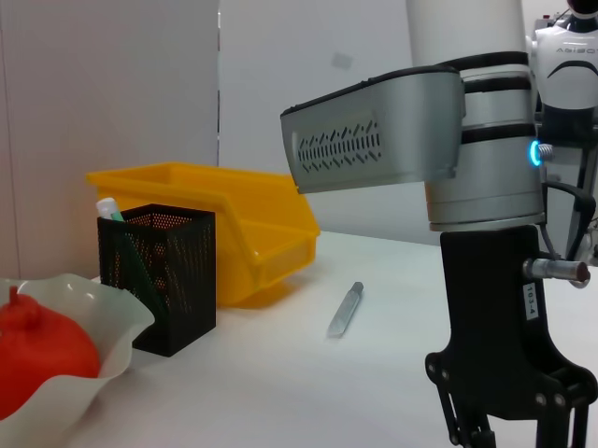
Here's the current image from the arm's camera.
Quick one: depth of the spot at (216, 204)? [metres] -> Maybe 0.534 metres.
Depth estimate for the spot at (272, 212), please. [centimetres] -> Its depth is about 65.8 centimetres.
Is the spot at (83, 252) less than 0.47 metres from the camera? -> No.
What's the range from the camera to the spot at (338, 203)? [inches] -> It's roughly 35.6 inches from the lens.
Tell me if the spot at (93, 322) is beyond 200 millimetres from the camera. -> Yes.
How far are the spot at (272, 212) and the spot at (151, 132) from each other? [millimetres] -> Around 224 millimetres.
